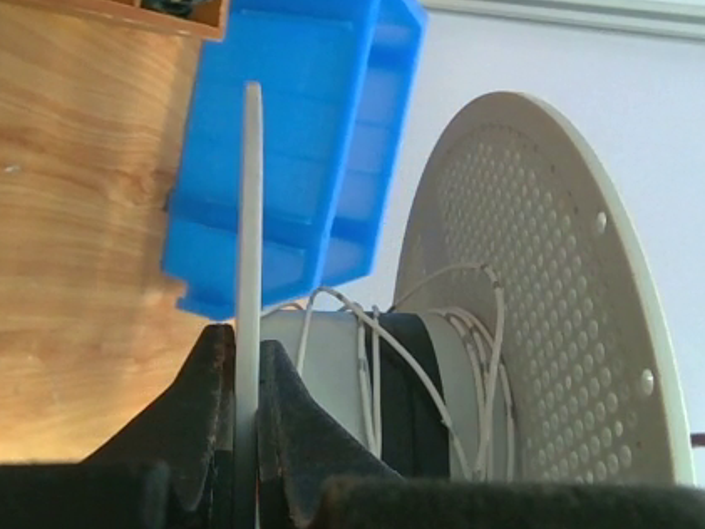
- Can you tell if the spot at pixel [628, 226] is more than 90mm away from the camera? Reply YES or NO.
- YES
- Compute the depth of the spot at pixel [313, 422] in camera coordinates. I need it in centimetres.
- about 9.5cm
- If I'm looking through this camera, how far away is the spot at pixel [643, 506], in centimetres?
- about 3.6cm
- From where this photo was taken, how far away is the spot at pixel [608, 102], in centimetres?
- about 85.7cm
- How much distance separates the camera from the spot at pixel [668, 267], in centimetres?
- about 83.6cm
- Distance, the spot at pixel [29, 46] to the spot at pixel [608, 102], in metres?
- about 0.701m
